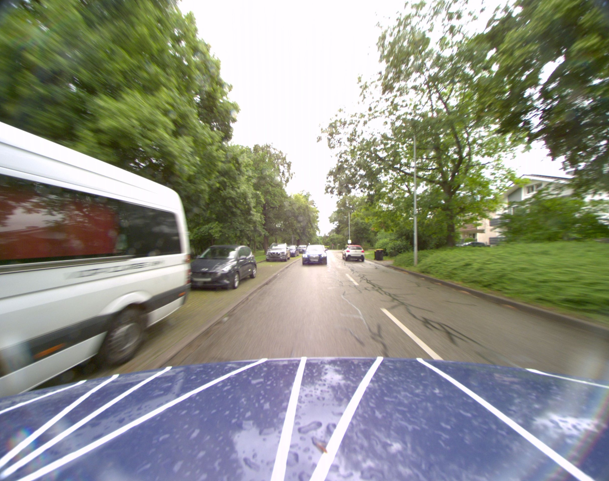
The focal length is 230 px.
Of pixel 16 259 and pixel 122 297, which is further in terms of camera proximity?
pixel 122 297

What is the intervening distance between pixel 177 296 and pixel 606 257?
35.8 feet

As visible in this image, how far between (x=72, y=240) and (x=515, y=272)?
32.0 ft

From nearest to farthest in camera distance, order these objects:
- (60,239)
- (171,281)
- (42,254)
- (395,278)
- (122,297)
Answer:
(42,254) < (60,239) < (122,297) < (171,281) < (395,278)

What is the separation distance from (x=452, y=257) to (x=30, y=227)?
1272cm

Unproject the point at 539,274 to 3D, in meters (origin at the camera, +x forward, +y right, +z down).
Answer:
(6.05, 6.34, 0.91)

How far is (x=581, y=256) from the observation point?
654 centimetres

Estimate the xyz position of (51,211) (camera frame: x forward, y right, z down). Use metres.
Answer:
(2.19, -2.45, -0.28)

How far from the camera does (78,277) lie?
226 centimetres

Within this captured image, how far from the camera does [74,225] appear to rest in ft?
7.93

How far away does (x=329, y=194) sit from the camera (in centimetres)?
1593

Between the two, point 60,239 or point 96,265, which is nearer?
point 60,239

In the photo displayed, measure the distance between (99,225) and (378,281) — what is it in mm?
9788

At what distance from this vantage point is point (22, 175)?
6.46ft

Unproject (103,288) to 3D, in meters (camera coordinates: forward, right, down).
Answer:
(2.56, -2.29, 0.54)

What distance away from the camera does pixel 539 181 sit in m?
28.0

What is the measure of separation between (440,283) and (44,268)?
10839 mm

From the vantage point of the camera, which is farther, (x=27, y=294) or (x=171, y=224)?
(x=171, y=224)

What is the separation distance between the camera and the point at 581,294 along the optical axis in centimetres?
479

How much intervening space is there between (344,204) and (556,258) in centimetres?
5749

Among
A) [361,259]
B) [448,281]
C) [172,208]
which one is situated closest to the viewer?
[172,208]

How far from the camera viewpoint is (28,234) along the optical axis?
6.35 feet

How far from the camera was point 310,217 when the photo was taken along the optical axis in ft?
122
